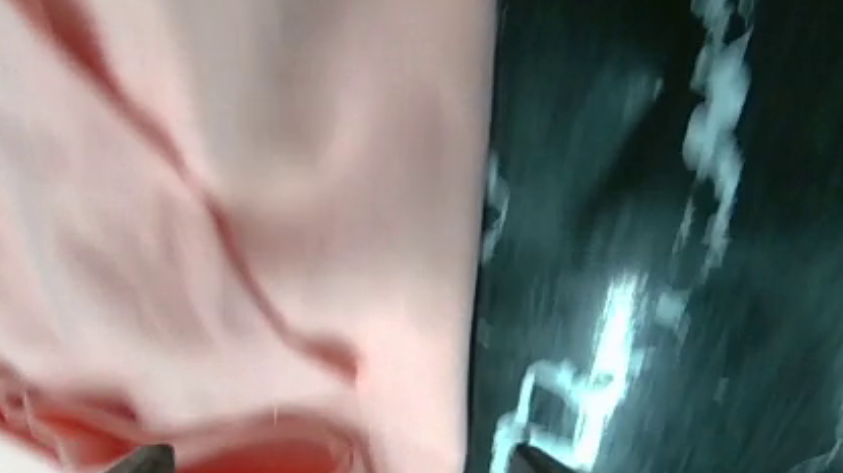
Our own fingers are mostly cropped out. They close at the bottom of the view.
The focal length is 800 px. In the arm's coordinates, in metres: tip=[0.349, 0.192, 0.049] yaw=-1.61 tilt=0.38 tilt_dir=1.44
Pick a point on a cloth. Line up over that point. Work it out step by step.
Cloth: at (110, 141)
Going straight down, the gripper lands at: (399, 334)
Error right in the image ≈ -0.057 m
Error up in the image ≈ 0.040 m
Image right, in the arm's axes = (cos(yaw), sin(yaw)) = (cos(-1.61), sin(-1.61)) = (-0.039, -0.999)
Image up, in the arm's axes = (-sin(yaw), cos(yaw)) = (0.999, -0.039)
Move = error right × image right + error up × image up = -0.057 × (-0.039, -0.999) + 0.040 × (0.999, -0.039) = (0.042, 0.055) m
New position = tip + move = (0.349, 0.192) + (0.042, 0.055) = (0.391, 0.247) m
Length of the move = √(0.042² + 0.055²) = 0.069 m
Already lined up (within 0.02 m)? 0.069 ≥ 0.02, so no
